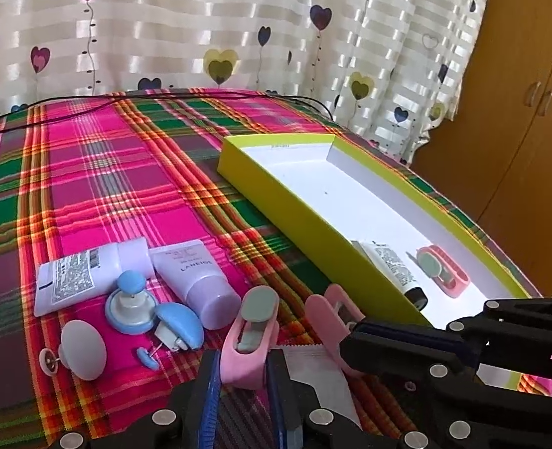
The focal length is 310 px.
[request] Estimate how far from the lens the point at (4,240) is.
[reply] 14.7 cm.
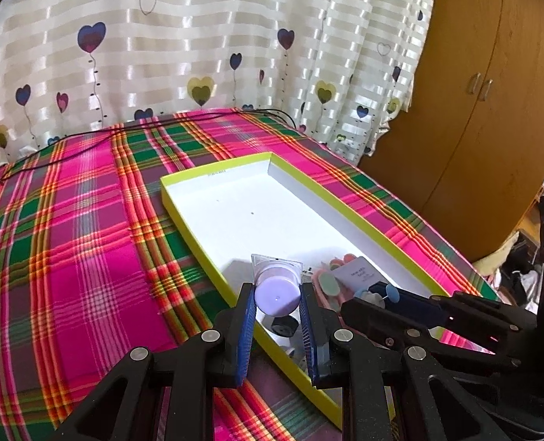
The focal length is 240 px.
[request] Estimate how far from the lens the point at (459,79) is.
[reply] 58.6 cm.
